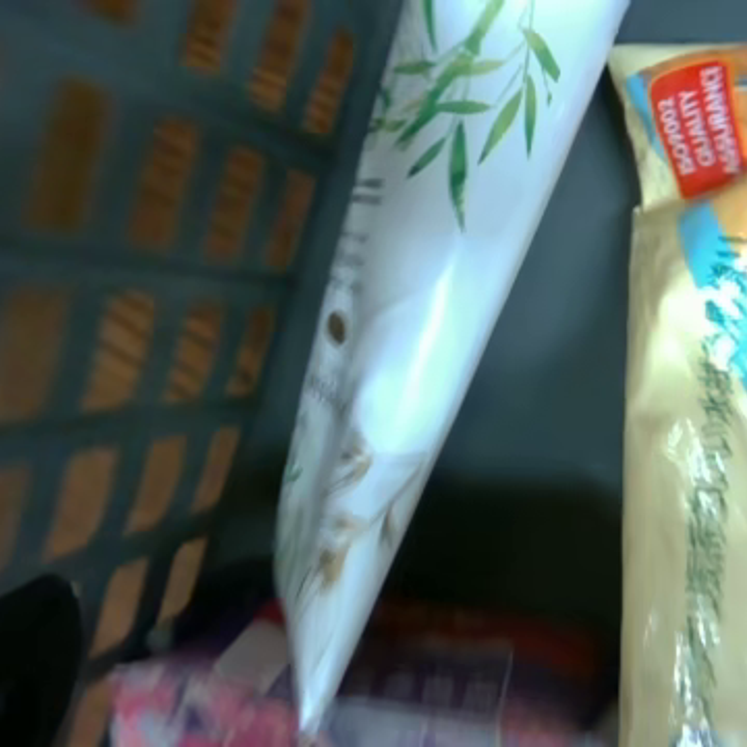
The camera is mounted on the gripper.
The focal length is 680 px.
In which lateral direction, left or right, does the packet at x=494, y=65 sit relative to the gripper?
Right

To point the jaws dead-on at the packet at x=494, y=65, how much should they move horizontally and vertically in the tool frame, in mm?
Right: 15 mm, up: 69 mm

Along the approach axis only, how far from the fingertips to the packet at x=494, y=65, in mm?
Approximately 75 mm

